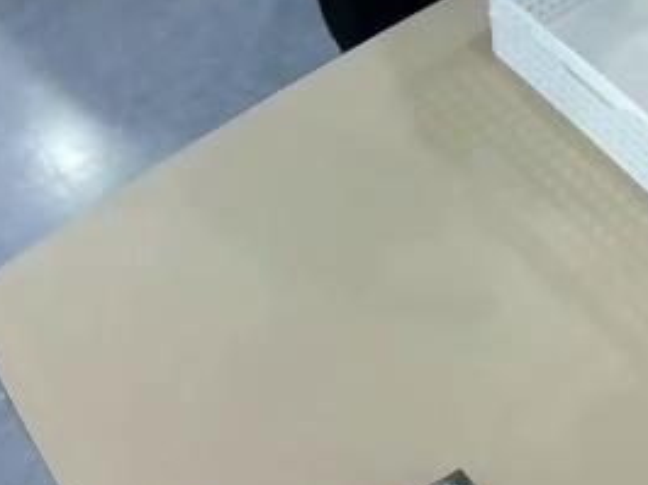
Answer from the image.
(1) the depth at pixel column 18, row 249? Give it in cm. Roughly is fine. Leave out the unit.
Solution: 173
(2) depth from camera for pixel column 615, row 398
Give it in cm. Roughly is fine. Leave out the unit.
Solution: 50
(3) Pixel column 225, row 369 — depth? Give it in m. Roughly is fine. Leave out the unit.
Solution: 0.54
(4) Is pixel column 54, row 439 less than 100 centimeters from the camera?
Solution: Yes.
